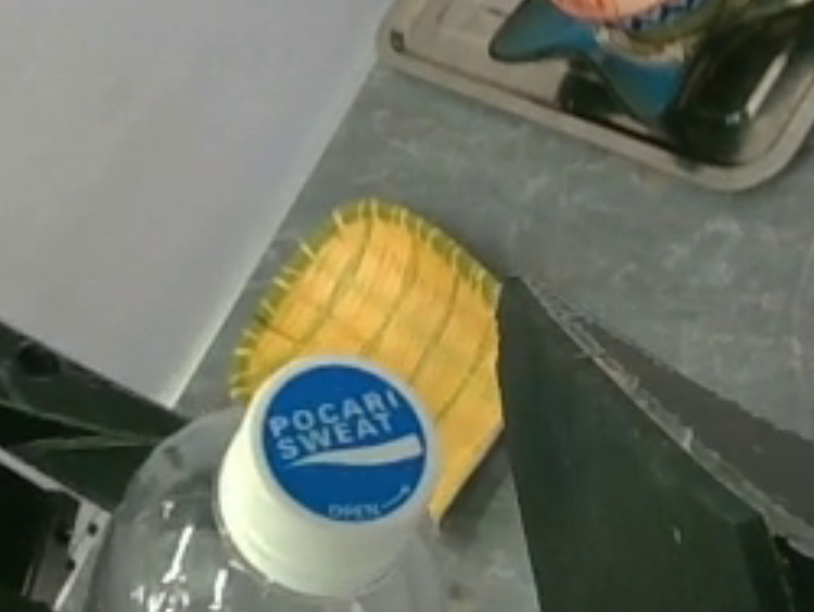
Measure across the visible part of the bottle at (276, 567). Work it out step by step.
Physical size ≈ 6.1 cm
Endpoints: (109, 534), (441, 601)
Size in the image = sqrt((441 - 109)^2 + (601 - 534)^2) = 339 px
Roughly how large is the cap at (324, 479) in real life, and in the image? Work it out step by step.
Physical size ≈ 3.4 cm
Endpoints: (269, 573), (388, 375)
Size in the image = sqrt((388 - 269)^2 + (573 - 375)^2) = 231 px
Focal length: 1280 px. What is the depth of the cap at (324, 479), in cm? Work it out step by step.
Distance from the camera = focal length * physical size / size in the image = 1280 * 3.4 / 231 = 18.8 cm
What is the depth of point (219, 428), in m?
0.226
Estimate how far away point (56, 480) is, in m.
0.283
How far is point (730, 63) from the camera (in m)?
0.719
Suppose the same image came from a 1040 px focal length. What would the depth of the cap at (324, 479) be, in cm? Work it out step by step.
Distance from the camera = focal length * physical size / size in the image = 1040 * 3.4 / 231 = 15.3 cm
